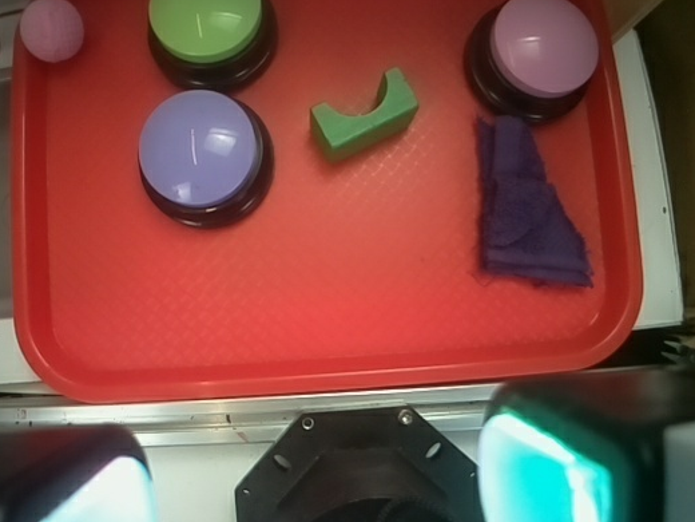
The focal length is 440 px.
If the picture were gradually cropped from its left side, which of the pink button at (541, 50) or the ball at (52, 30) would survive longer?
the pink button

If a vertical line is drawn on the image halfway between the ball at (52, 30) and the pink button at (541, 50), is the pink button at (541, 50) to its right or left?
right

